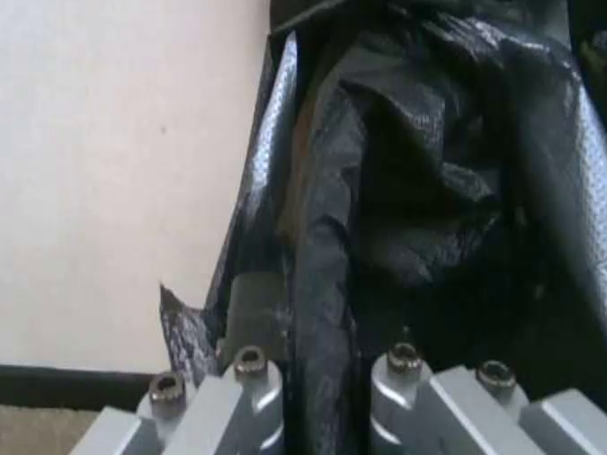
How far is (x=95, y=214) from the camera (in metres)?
0.483

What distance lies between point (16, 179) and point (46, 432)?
273 millimetres

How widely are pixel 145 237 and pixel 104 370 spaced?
7.22 inches

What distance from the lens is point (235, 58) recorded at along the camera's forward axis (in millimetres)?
423

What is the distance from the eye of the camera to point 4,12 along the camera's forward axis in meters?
0.377

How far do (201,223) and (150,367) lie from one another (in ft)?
0.645

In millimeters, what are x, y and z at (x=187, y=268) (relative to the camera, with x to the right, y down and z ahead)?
(-142, 38, 529)

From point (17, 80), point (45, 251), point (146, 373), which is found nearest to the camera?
point (17, 80)

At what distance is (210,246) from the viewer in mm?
518

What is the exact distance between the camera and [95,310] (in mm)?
544

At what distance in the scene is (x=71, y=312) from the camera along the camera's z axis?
0.540 meters

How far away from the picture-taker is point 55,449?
548 mm

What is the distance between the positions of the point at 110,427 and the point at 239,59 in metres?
0.386

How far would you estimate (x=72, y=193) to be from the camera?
1.538 feet

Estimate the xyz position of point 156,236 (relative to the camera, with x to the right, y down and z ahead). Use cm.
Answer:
(-17.3, 0.8, 50.4)

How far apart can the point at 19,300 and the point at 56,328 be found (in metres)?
0.052

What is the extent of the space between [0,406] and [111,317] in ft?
0.667

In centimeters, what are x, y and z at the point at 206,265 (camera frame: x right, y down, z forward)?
(-11.9, 3.5, 53.0)

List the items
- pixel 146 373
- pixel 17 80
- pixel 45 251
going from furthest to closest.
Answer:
pixel 146 373 → pixel 45 251 → pixel 17 80

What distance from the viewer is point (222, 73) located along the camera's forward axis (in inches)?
16.88

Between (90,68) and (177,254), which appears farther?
(177,254)

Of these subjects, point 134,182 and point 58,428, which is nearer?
point 134,182

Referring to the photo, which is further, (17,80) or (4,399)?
(4,399)
